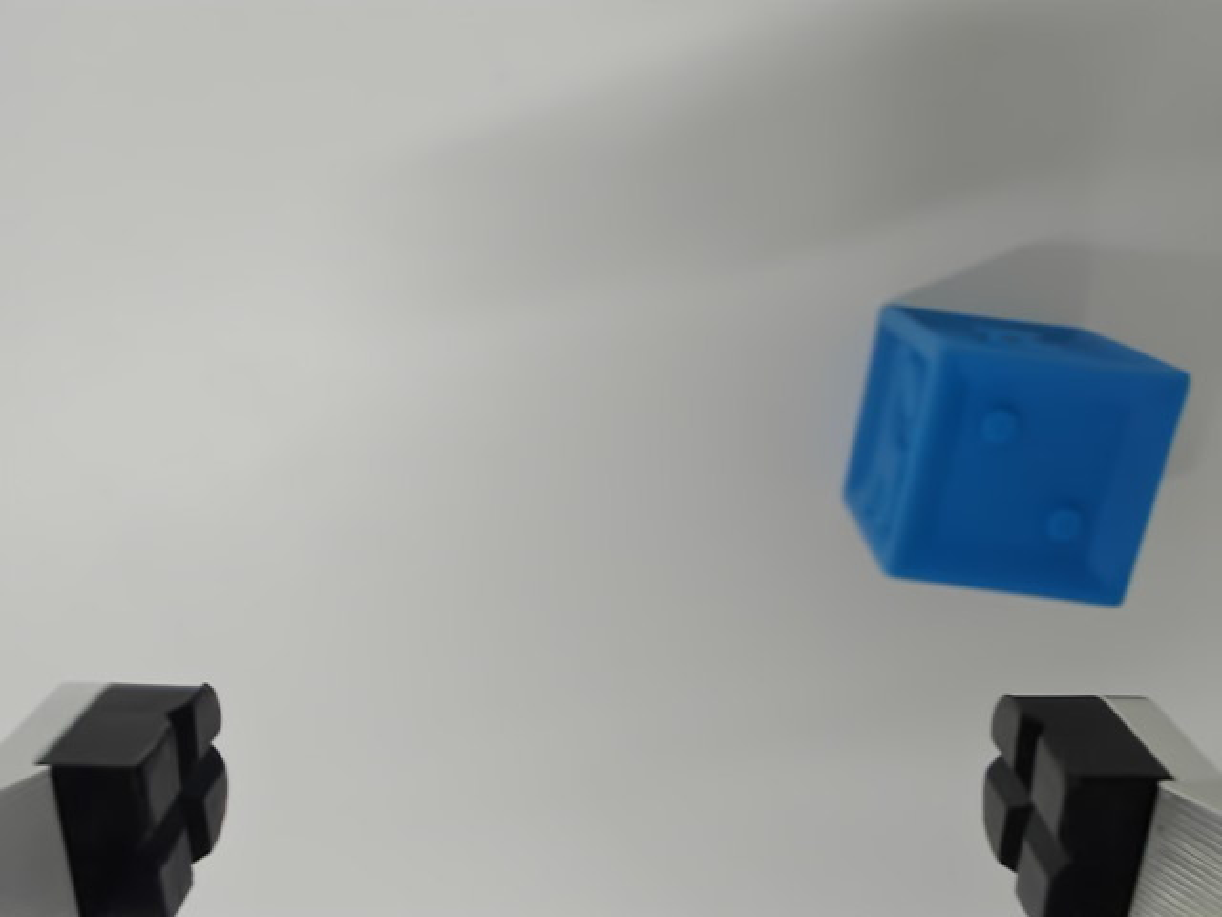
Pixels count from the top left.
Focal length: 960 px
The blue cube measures 70 millimetres across.
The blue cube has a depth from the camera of 209 millimetres.
